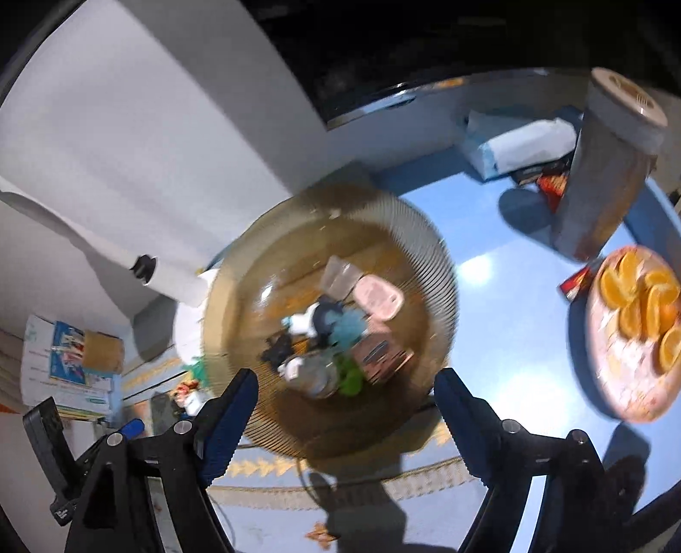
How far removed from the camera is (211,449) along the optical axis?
63 mm

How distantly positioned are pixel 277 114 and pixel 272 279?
0.680 ft

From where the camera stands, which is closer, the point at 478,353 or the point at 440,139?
the point at 478,353

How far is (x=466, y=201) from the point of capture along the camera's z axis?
288 mm

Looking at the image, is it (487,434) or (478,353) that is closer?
(487,434)

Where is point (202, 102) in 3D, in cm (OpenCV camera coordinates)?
(-14.3, -18.6, 20.6)

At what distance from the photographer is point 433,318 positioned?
0.24m

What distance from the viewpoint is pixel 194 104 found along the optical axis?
204mm

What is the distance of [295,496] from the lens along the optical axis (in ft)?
0.72

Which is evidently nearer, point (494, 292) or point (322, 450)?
point (322, 450)

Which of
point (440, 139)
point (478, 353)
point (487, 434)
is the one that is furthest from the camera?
point (440, 139)

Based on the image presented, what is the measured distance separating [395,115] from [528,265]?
23.1 cm

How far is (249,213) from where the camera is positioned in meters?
0.36

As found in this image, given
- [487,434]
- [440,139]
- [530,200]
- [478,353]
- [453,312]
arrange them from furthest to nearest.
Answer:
[440,139] → [530,200] → [478,353] → [453,312] → [487,434]

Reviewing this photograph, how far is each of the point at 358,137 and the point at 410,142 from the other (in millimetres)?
74

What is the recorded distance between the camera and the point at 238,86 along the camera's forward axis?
0.675 feet

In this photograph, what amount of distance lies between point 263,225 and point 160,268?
0.529 feet

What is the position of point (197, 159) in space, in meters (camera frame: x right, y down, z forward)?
(-0.171, -0.144, 0.263)

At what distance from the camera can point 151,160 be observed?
0.24 metres

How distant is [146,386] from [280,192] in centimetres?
46.1

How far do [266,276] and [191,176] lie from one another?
0.550ft

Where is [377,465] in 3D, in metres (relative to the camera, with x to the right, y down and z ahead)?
(0.035, 0.182, 0.207)

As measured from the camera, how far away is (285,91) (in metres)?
0.23
